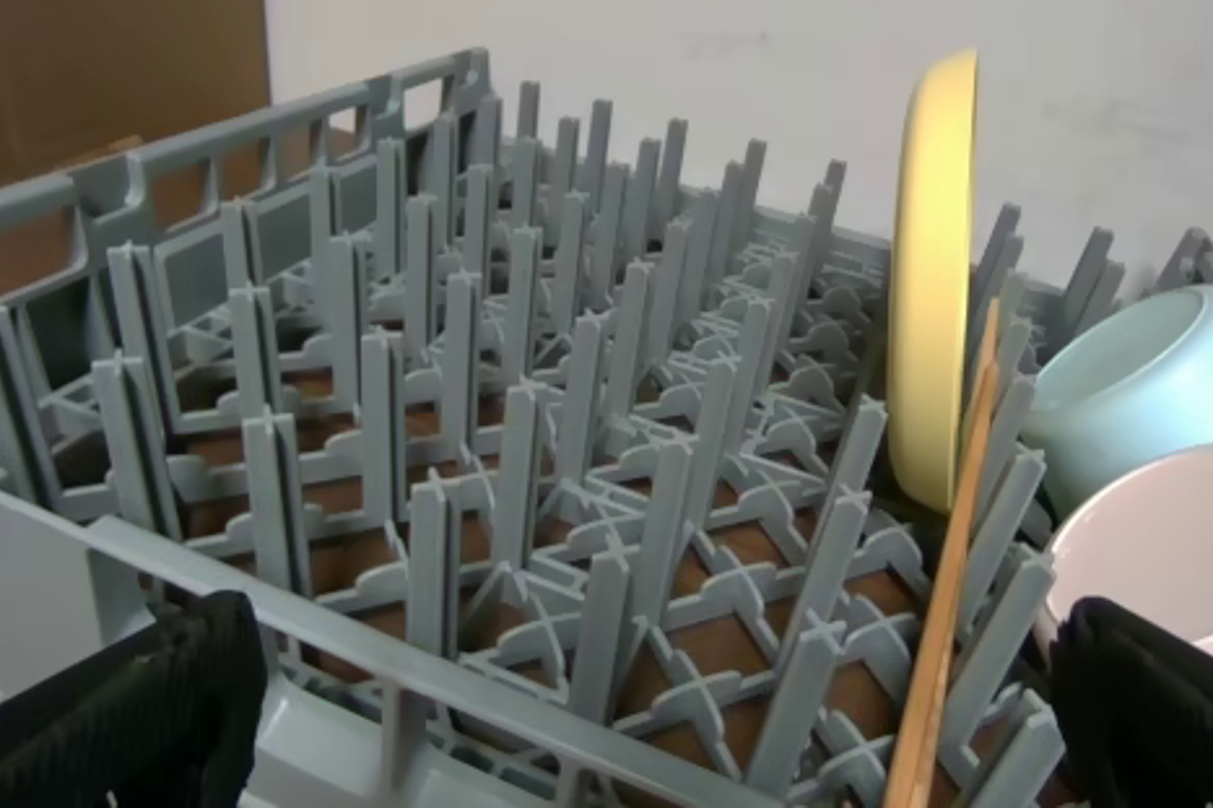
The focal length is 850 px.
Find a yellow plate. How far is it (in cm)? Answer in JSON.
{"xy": [933, 185], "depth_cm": 25.8}
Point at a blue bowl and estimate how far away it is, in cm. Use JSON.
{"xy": [1188, 375], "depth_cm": 29.8}
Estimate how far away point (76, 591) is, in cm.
18.7
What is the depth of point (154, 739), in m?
0.076
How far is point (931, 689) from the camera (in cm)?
25.3
